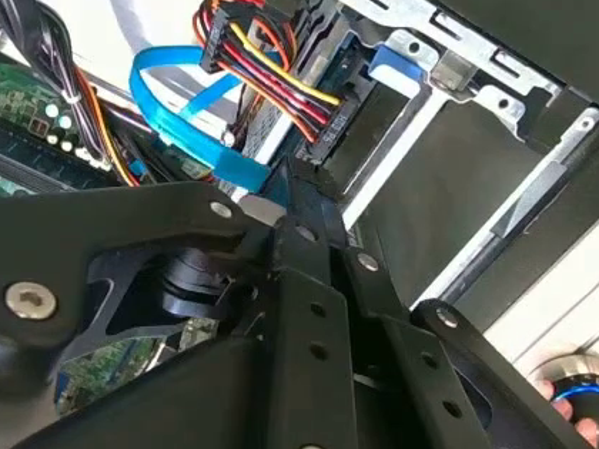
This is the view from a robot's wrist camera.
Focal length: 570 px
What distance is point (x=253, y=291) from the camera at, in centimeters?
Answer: ~11.4 cm.
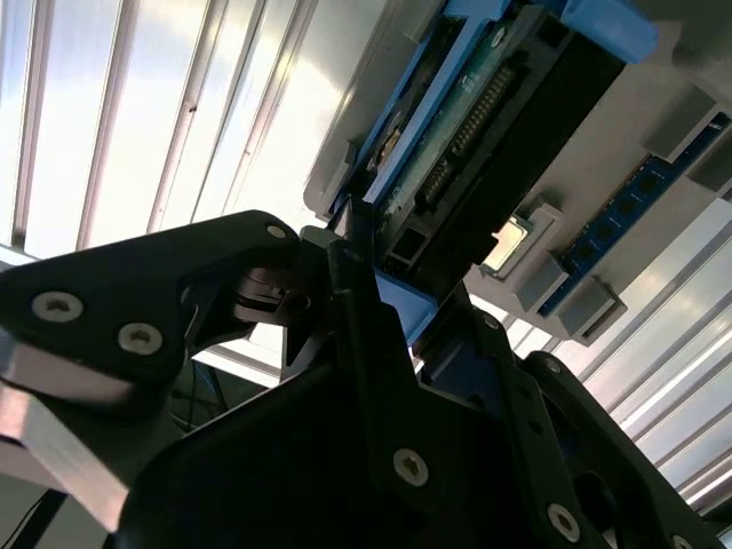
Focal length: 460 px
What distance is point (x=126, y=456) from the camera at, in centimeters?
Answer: ~6.4 cm.
